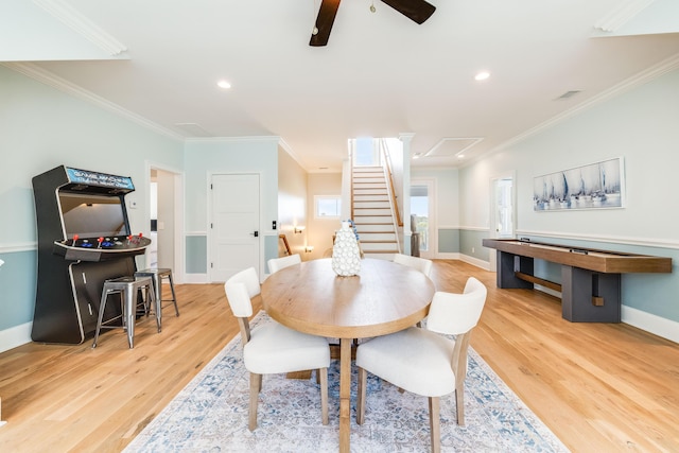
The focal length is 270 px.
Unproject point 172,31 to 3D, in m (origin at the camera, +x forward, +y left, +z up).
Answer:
(2.04, 1.26, 1.47)

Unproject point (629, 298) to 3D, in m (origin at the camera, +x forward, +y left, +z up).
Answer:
(2.89, -3.09, -0.77)

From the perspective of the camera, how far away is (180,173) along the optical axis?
4547 mm

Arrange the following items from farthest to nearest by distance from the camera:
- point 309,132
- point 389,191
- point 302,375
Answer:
point 389,191 > point 309,132 > point 302,375

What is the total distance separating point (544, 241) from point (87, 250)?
221 inches

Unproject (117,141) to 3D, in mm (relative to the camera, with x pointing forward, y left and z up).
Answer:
(3395, 2782, 1062)

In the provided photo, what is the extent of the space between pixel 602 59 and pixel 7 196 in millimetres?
5311

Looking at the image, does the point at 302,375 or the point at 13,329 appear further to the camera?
the point at 13,329

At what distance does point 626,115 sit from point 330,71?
3.17 metres

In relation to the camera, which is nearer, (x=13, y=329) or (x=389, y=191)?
(x=13, y=329)

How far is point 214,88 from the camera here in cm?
292

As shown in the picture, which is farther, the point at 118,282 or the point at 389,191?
the point at 389,191

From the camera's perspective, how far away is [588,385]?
184 cm

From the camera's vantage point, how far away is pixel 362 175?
7.95 metres

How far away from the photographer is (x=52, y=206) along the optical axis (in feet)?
7.77

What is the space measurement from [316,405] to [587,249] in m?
3.54

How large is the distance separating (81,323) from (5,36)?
7.14ft

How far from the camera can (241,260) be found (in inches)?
184

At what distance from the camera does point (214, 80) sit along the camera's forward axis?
2.75 meters

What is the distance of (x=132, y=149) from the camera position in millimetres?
3619

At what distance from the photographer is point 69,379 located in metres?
1.92

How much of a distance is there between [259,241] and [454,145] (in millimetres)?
4021

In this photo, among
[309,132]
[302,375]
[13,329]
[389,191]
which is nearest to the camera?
[302,375]
